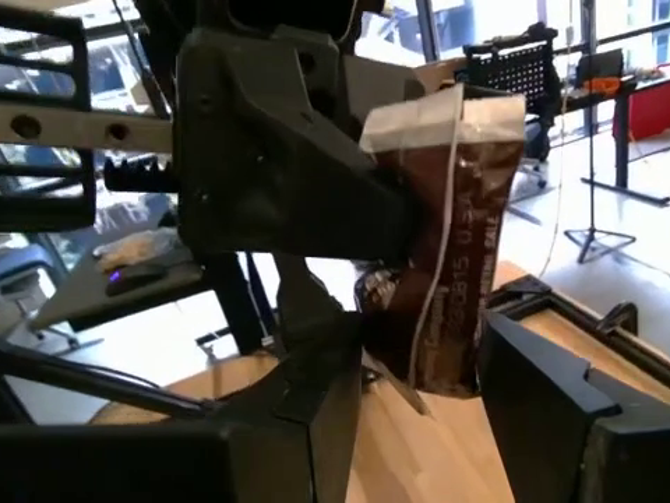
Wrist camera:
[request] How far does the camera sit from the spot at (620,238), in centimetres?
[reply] Maybe 258.6 cm.
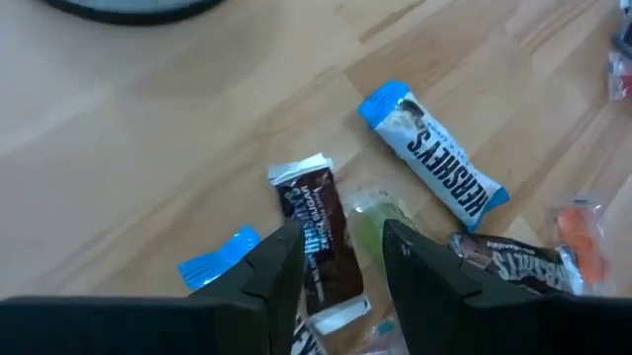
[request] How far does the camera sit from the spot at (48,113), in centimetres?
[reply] Maybe 13.0 cm.
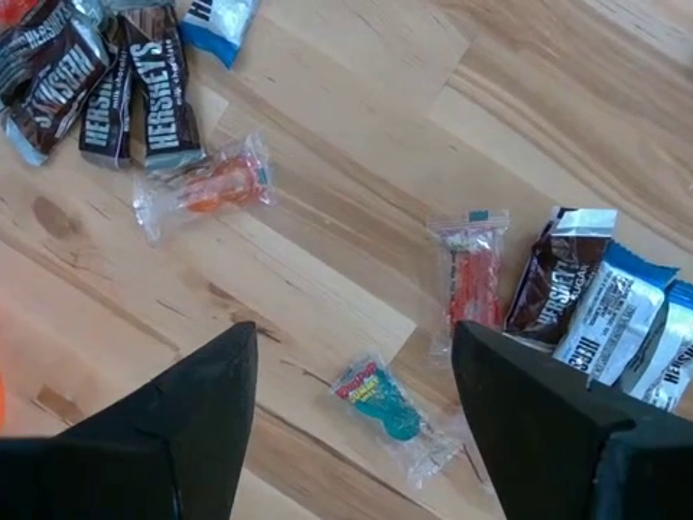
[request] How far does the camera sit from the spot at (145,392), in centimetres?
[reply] Maybe 6.8 cm.
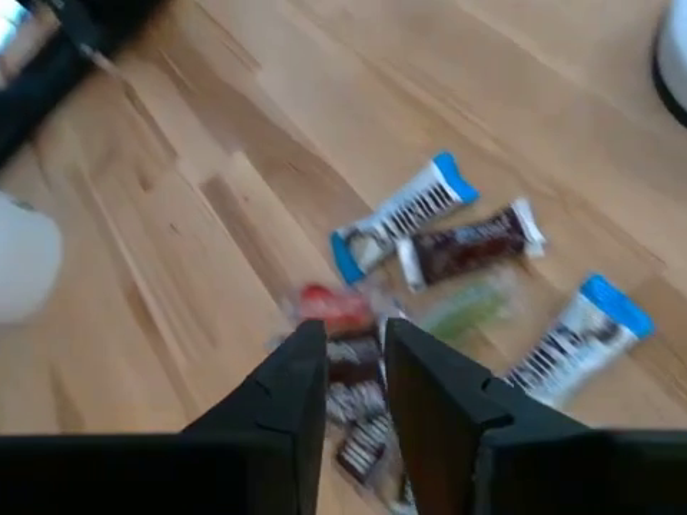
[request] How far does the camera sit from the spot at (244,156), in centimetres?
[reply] Maybe 35.5 cm.
